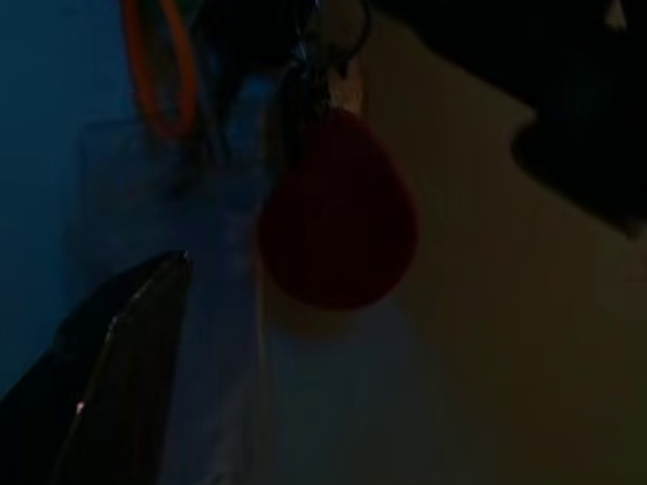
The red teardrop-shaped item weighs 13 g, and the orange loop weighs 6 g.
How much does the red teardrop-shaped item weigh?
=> 13 g
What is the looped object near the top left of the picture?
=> An orange cord or band
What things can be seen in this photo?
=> A red teardrop-shaped tag, an orange loop, dark metal rings and dark gripper jaws
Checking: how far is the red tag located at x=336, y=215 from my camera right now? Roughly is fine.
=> Around 19 centimetres.
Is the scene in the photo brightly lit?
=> No, the scene is very dark.
